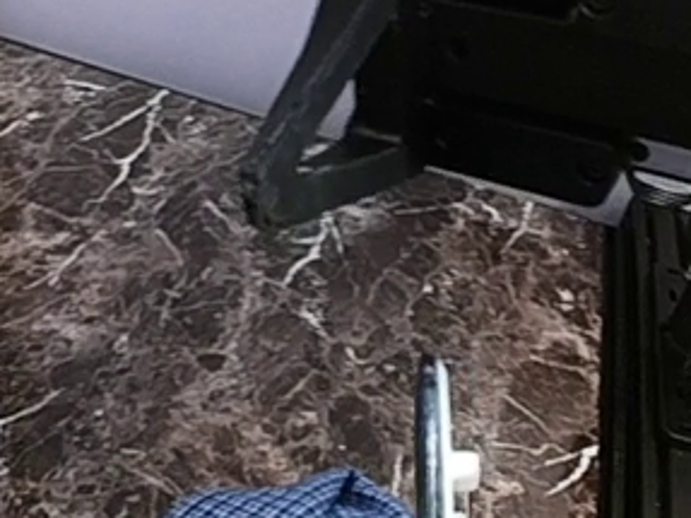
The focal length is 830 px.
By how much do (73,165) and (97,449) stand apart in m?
0.273

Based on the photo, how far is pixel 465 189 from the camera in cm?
69.9

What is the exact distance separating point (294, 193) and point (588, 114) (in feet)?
0.252

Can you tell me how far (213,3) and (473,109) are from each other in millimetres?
602

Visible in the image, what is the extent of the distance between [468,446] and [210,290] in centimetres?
19.5

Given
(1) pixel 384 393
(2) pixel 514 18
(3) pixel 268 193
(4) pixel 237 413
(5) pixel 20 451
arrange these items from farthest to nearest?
(1) pixel 384 393 > (4) pixel 237 413 > (5) pixel 20 451 > (2) pixel 514 18 > (3) pixel 268 193

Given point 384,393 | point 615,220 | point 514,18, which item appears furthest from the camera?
point 615,220

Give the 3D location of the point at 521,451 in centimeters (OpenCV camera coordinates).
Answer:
(10.4, 11.6, 47.9)

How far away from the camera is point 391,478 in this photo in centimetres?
44.9

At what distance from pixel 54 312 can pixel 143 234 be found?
0.326 ft

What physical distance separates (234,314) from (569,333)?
0.769 ft

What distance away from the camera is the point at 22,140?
0.629 metres

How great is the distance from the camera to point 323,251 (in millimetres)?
597

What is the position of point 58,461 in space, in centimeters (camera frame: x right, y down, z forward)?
(-15.1, 10.8, 41.2)

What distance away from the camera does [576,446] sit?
1.606 feet

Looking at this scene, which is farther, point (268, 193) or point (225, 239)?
point (225, 239)

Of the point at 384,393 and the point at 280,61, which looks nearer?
the point at 384,393

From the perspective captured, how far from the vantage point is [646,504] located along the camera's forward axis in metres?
0.456

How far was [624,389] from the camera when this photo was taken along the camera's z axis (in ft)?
1.816

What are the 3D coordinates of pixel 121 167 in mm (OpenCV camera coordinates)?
(-176, -70, 629)

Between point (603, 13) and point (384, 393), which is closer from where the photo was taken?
point (603, 13)

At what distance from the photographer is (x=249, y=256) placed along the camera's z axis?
1.889 feet

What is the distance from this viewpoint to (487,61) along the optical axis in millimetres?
205
